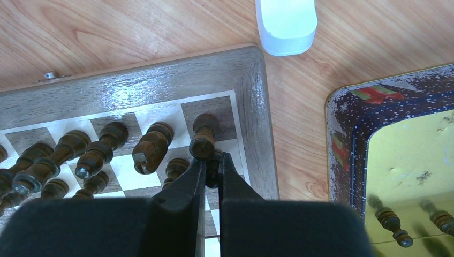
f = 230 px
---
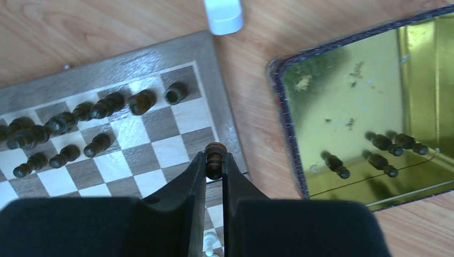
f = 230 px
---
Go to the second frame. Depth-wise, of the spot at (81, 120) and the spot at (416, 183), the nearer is the spot at (81, 120).
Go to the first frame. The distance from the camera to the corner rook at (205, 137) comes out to 4.8 inches.
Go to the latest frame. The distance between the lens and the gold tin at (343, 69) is 9.2 inches.
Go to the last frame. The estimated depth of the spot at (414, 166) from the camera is 10.6 inches.
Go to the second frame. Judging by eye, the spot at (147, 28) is 8.5 inches from the camera.
